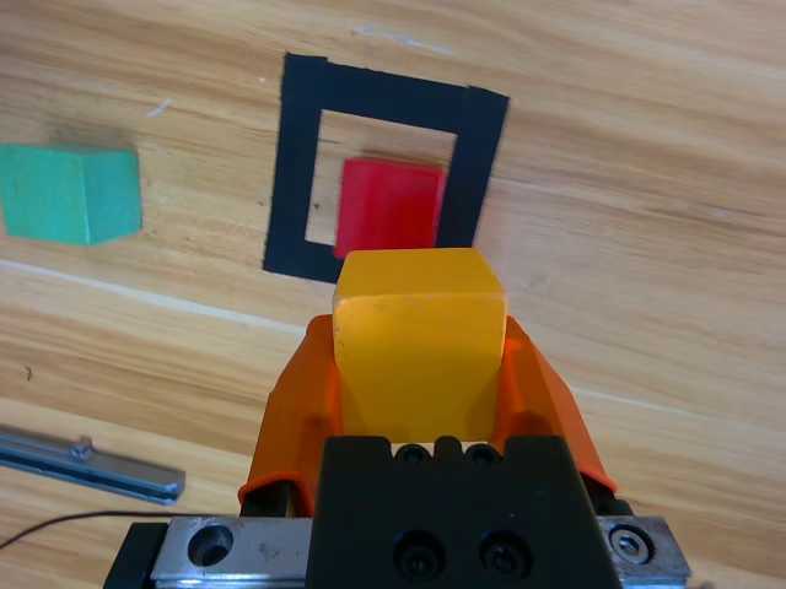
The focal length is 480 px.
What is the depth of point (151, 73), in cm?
22.4
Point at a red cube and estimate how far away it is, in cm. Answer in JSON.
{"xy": [387, 206], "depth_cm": 20.0}
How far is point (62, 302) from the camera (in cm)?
27.0
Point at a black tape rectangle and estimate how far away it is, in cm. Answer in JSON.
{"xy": [291, 173], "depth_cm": 23.2}
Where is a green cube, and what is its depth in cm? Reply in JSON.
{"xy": [69, 194], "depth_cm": 20.5}
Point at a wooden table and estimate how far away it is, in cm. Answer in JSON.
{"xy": [638, 220], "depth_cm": 22.2}
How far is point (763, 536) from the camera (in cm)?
27.0
